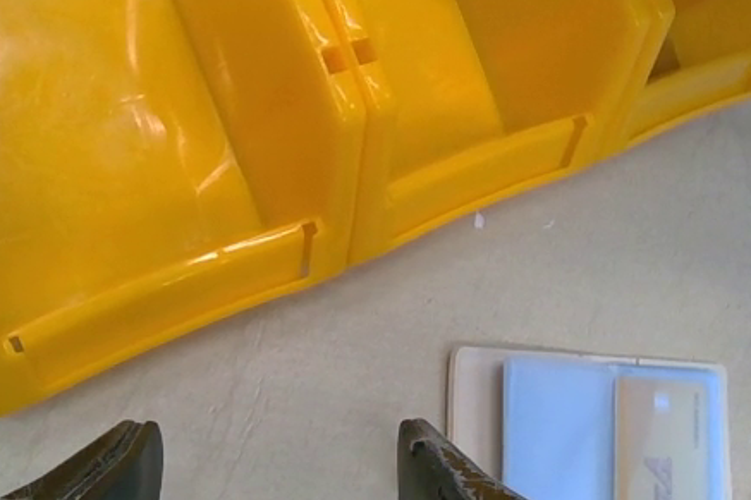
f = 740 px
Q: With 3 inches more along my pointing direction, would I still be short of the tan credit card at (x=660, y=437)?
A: Yep.
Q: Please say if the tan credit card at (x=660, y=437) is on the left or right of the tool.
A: Right.
